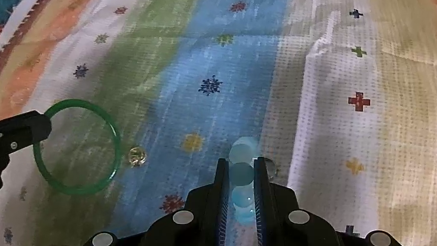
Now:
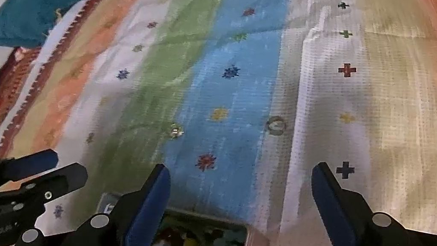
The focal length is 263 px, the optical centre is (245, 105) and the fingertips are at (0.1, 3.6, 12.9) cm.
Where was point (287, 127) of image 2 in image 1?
[278, 172]
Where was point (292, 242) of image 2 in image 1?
out of view
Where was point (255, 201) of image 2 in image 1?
out of view
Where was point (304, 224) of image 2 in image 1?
out of view
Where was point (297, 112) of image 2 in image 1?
[293, 154]
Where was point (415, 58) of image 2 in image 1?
out of view
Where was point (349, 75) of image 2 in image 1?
[362, 109]
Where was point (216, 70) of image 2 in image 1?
[191, 80]
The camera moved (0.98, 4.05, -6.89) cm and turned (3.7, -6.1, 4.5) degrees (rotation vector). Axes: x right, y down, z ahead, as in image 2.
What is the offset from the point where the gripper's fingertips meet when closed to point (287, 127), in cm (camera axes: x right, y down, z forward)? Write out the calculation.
Match in image 1: (278, 172)
Lens distortion: small
Without the rotation = (278, 172) rotated by (-3.7, 6.1, -4.5) degrees = (314, 188)
Disparity in y = 188 - 127 = 61 px
Pixels from centre = 188 - 105 = 83 px
Depth = (focal length * move down - pixels from centre * move ahead) / disparity = (263 * 4.05 - 83 * (-6.89)) / 61 = (1065.15 - (-571.87)) / 61 = 1637.02 / 61 = 26.8 cm
Right of the camera = (x - centre x) * depth / focal length = (287 - 245) * 26.8 / 263 = 4.3 cm
Down from the camera = (y - centre y) * depth / focal length = (127 - 105) * 26.8 / 263 = 2.2 cm
From the fingertips = (right, down, depth) - fingertips = (4.3, 2.2, 26.8) - (0.1, 3.6, 12.9) = (4.2, -1.4, 13.9) cm
Between the fingers? no
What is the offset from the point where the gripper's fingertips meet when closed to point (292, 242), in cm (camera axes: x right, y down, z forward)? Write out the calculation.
Match in image 1: out of view, so can't triangulate
Depth ~ 20.1 cm
Right of the camera ~ 4.1 cm
Down from the camera ~ 11.7 cm
From the fingertips = (right, down, depth) - fingertips = (4.1, 11.7, 20.1) - (0.1, 3.6, 12.9) = (4.0, 8.1, 7.2) cm
Between the fingers? no
